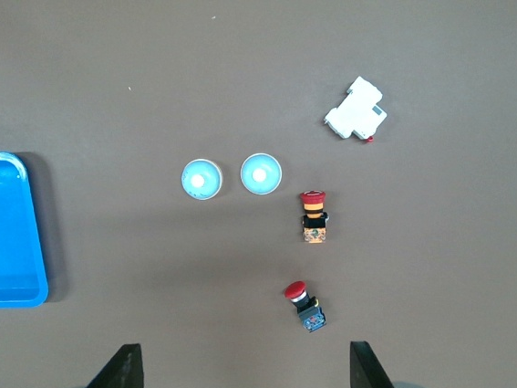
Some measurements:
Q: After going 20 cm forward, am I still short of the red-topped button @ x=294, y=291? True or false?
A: true
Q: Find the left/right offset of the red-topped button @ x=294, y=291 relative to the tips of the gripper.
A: right: 5.5 cm
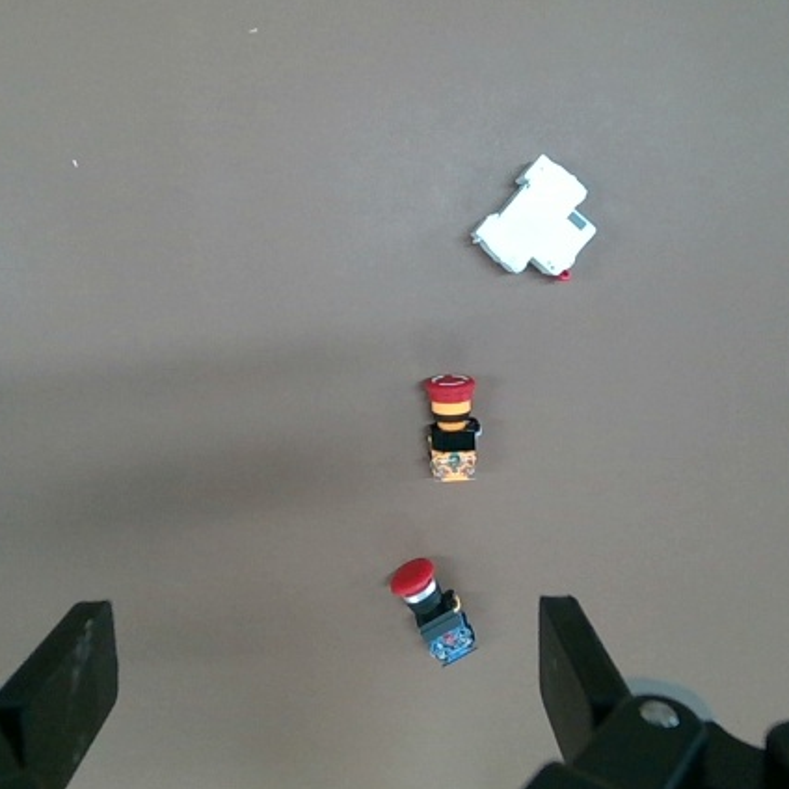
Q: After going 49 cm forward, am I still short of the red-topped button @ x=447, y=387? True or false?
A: false
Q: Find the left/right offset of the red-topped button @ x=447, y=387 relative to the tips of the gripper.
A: right: 6.8 cm
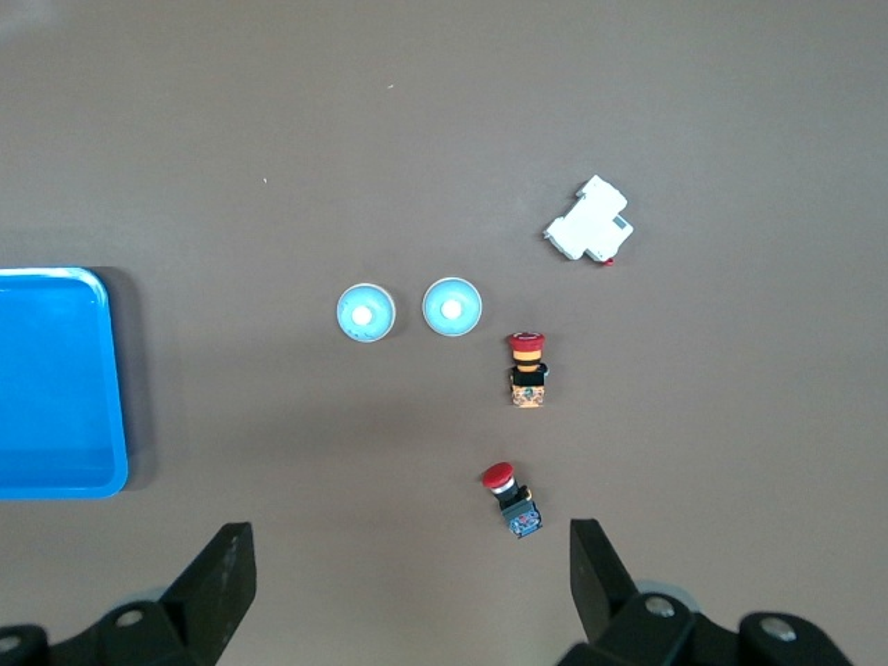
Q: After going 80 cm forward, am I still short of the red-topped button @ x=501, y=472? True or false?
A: false
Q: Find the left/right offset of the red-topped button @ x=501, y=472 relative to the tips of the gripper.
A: right: 7.4 cm
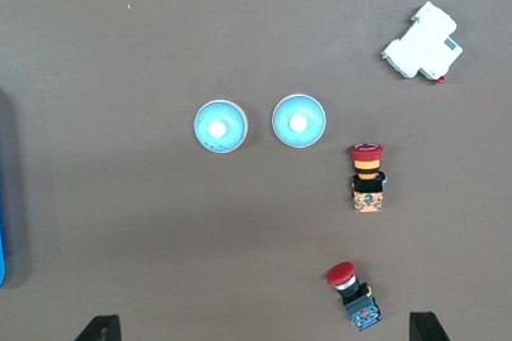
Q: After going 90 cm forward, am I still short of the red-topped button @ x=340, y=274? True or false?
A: false
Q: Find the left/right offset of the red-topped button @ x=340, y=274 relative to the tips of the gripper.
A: right: 6.7 cm
